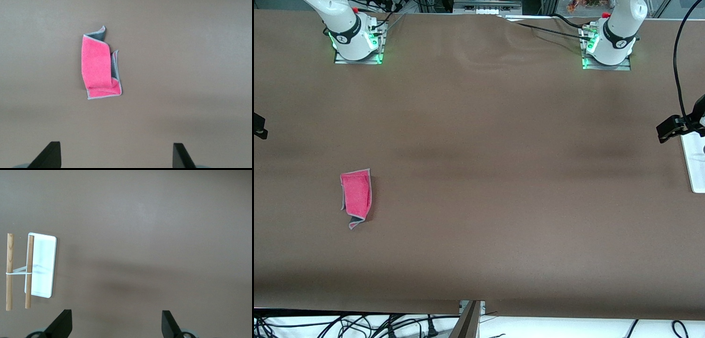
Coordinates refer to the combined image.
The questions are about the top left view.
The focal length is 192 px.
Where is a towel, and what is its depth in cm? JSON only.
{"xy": [100, 70], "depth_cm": 53.7}
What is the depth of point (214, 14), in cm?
54.8
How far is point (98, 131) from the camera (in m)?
0.590
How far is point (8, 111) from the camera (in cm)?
58.1
